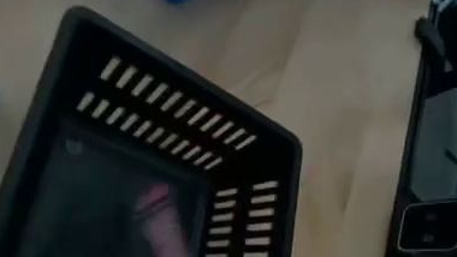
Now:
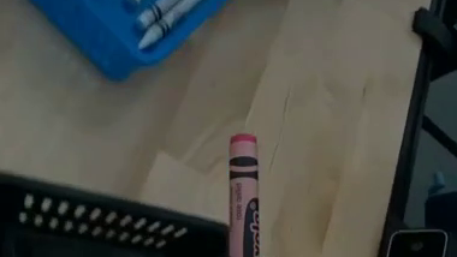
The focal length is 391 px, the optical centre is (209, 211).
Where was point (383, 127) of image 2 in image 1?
[393, 112]
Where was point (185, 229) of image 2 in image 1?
[254, 138]
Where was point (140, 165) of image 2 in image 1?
hidden
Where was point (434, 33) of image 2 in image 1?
[433, 39]
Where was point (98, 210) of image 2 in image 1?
[177, 96]
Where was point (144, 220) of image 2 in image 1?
[218, 118]
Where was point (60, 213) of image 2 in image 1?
[133, 96]
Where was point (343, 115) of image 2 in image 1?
[362, 92]
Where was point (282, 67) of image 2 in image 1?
[314, 35]
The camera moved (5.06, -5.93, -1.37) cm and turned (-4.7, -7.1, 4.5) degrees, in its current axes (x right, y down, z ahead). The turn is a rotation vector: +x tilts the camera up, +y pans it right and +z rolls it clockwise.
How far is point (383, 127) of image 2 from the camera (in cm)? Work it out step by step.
Match in image 1: (393, 112)
Lens distortion: small
Corrected for the turn = (393, 112) rotated by (4.7, 7.1, -4.5) degrees = (452, 51)
Disparity in y = 51 − 127 = -76 px
Pixels from centre = 51 − 211 = -160 px
Depth = (focal length × move down − pixels from centre × move ahead) ÷ disparity = (391 × (-5.93) − (-160) × (-1.37)) ÷ (-76) = (-2318.63 − 219.2) ÷ (-76) = -2537.83 ÷ (-76) = 33.4 cm
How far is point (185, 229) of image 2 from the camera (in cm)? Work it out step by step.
Match in image 1: (254, 138)
Lens distortion: small
Corrected for the turn = (254, 138) rotated by (4.7, 7.1, -4.5) degrees = (298, 97)
Disparity in y = 97 − 229 = -132 px
Pixels from centre = 97 − 211 = -114 px
Depth = (focal length × move down − pixels from centre × move ahead) ÷ disparity = (391 × (-5.93) − (-114) × (-1.37)) ÷ (-132) = (-2318.63 − 156.18) ÷ (-132) = -2474.81 ÷ (-132) = 18.7 cm
